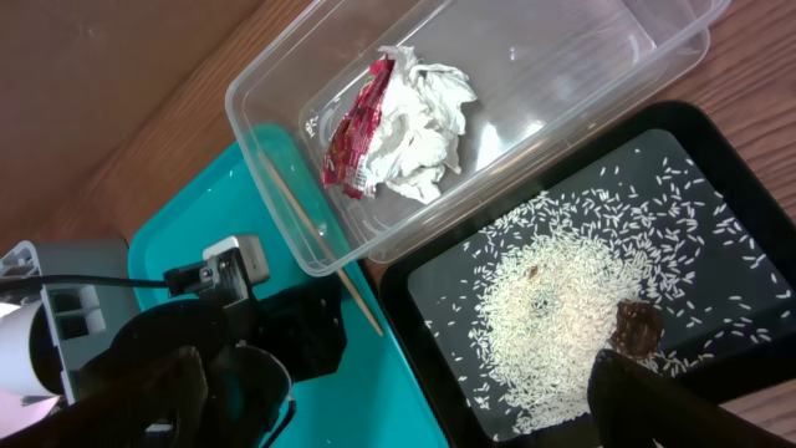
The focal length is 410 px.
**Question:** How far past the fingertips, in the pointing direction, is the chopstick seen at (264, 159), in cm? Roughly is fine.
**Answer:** 25 centimeters.

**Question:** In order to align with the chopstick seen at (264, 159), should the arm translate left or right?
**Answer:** Left.

